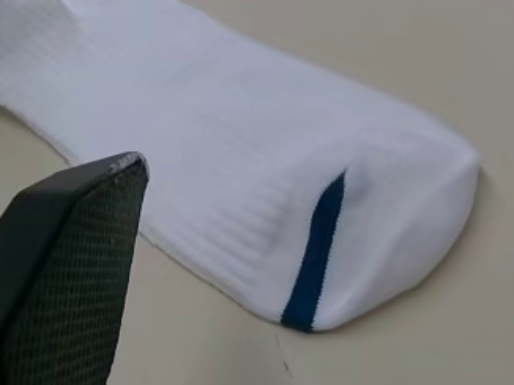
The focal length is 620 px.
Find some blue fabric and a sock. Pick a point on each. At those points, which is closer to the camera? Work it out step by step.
Blue fabric: pixel (300, 311), depth ≈ 14.4 cm
Sock: pixel (308, 193), depth ≈ 16.5 cm
Depths: 14.4 < 16.5
Answer: blue fabric
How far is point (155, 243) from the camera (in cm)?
16.2
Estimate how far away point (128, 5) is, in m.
0.246
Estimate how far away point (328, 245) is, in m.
0.153
